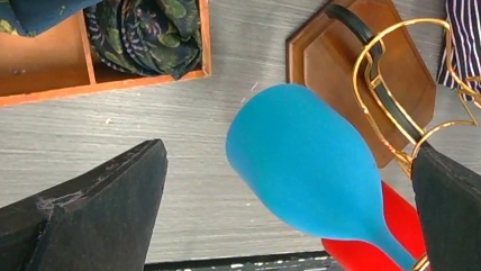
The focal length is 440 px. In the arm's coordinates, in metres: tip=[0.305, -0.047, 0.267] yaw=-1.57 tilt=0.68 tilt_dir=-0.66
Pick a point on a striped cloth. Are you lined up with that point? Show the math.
Striped cloth: pixel (475, 17)
Going straight down, the gripper lands at: (167, 36)
Gap right in the image ≈ 0.358 m
Gap up in the image ≈ -0.018 m, ignoring height (the point only appears above the landing spot because of the viewpoint)
Image right, in the arm's axes = (cos(yaw), sin(yaw)) = (cos(-1.57), sin(-1.57)) = (0.001, -1.000)
Image up, in the arm's axes = (-sin(yaw), cos(yaw)) = (1.000, 0.001)
Move = gap right × image right + gap up × image up = 0.358 × (0.001, -1.000) + (-0.018) × (1.000, 0.001) = (-0.018, -0.358) m
New position = tip + move = (0.305, -0.047) + (-0.018, -0.358) = (0.287, -0.405) m
Length of the move = √((-0.018)² + (-0.358)²) = 0.358 m
Lined up (within 0.02 m)? 0.358 ≥ 0.02, so no
